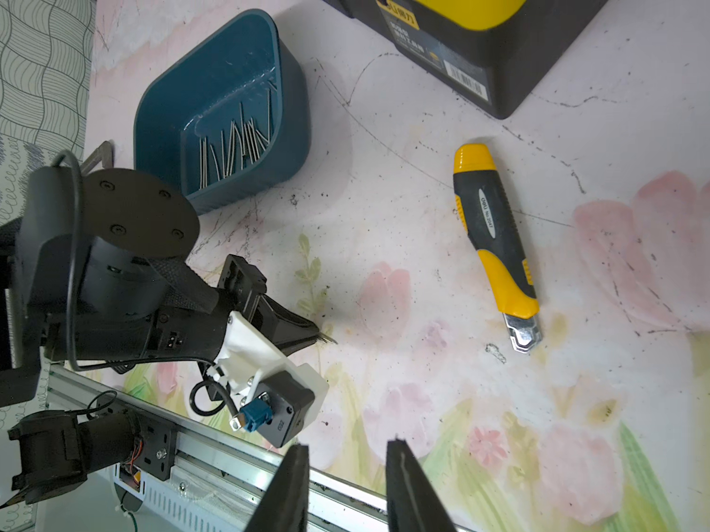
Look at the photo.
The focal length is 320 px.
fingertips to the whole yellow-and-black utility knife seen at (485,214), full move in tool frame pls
right by 0.107 m; up by 0.019 m; forward by 0.179 m

